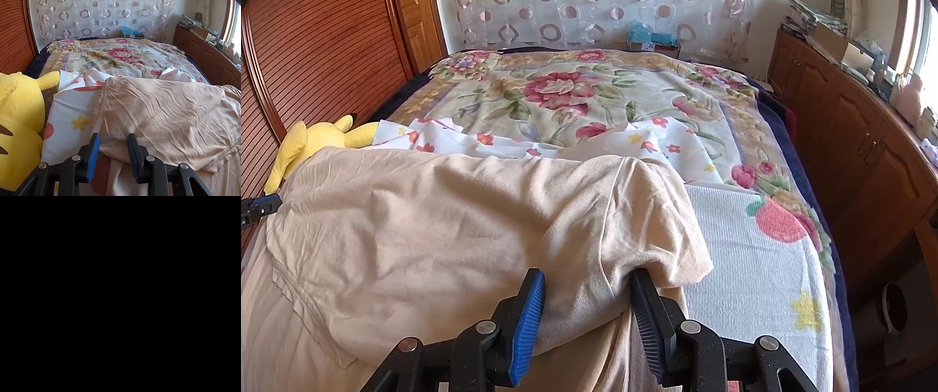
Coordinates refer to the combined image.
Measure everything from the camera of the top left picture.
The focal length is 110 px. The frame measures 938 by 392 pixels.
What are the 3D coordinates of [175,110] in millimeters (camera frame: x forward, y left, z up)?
(152, -81, -16)

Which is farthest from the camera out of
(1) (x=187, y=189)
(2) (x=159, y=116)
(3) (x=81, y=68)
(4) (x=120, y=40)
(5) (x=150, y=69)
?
(4) (x=120, y=40)

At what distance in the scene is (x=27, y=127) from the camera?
240 mm

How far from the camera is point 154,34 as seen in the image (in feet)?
5.462

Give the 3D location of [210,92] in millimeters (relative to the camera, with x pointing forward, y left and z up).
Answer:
(211, -216, 20)

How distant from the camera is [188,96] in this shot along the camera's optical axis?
17.8cm

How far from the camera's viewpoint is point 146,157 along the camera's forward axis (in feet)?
0.241

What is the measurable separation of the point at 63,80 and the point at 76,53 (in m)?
0.502

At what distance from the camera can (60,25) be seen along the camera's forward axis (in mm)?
1287

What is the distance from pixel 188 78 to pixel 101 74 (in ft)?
1.492

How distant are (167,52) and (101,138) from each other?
112.3 cm

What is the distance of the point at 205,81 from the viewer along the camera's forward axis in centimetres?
76.2

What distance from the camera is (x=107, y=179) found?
9.4cm

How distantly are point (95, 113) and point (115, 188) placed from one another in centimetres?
9.5

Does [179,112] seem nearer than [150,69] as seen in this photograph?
Yes

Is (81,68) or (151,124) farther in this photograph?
(81,68)

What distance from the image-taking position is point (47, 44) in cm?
142.4

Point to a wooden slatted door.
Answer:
[0, 40]
